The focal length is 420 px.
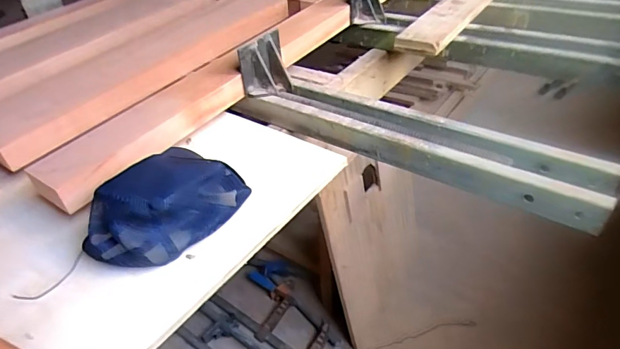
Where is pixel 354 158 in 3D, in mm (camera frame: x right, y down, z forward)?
(107, -38, 1040)

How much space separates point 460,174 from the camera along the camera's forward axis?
2.024ft

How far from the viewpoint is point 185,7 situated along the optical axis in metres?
1.247

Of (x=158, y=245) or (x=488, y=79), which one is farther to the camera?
(x=488, y=79)

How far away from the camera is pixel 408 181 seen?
1486 mm

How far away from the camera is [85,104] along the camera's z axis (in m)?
0.758

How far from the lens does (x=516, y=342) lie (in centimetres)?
125.2

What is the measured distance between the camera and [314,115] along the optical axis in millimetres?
736

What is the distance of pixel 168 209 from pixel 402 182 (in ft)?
3.362

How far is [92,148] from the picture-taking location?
628 mm

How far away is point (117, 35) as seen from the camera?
107.2 cm

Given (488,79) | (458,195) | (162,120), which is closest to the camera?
(162,120)

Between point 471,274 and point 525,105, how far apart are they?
1233mm

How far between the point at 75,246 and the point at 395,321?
39.67 inches

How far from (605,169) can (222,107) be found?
23.51 inches

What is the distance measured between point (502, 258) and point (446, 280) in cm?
23.4

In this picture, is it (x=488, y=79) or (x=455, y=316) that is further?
(x=488, y=79)

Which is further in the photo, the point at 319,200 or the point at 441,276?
the point at 441,276

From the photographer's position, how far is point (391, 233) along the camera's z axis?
4.344 feet

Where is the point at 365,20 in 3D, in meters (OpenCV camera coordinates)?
(0.133, -0.373, 1.048)

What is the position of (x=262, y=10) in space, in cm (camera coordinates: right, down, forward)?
(-13.1, -43.7, 113.4)

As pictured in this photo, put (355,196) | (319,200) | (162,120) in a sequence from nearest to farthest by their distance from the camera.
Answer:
(162,120), (319,200), (355,196)

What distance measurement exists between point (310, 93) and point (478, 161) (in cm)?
34.5
